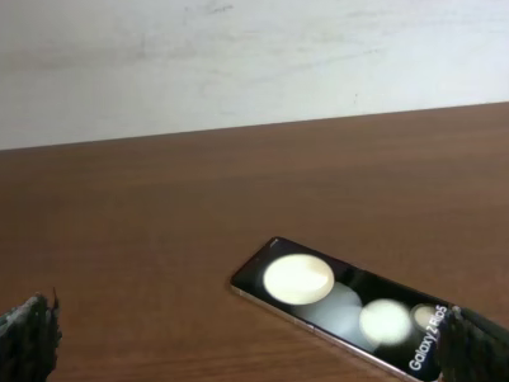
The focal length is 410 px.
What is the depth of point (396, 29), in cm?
55.3
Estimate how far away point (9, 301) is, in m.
0.353
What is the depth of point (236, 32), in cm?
55.5
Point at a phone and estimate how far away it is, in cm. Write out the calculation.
Location: (370, 314)
Edges: (254, 255), (434, 345)
Span in the image = sqrt((434 - 254)^2 + (345 - 255)^2) = 201 px
Actual span ≈ 15.8 cm
Depth = focal length * actual span / span in the image = 410 * 15.8 / 201 = 32.2 cm
